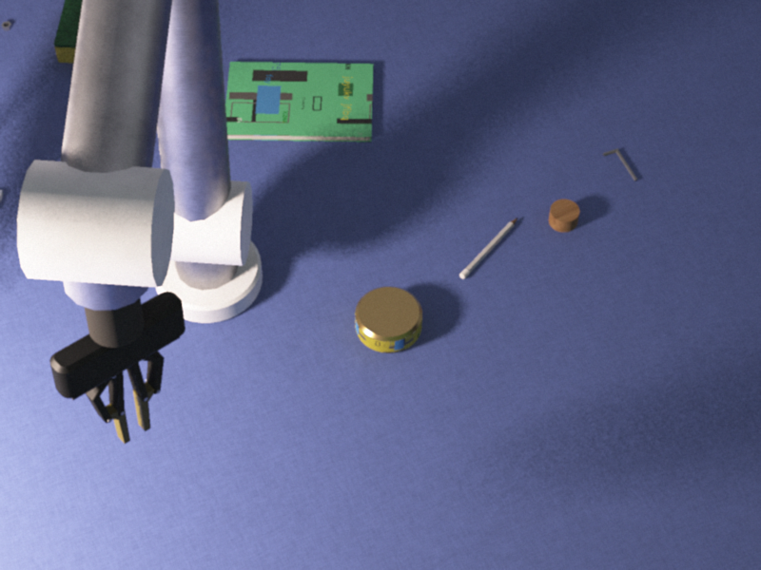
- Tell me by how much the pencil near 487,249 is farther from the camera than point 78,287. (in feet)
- 2.2 ft
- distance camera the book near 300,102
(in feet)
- 7.0 ft
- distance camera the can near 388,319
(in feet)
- 6.2 ft
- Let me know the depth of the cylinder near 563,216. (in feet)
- 6.6 ft
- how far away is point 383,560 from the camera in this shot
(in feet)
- 5.7 ft
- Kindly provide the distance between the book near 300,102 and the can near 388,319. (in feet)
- 1.4 ft
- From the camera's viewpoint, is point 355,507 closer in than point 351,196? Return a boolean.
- true
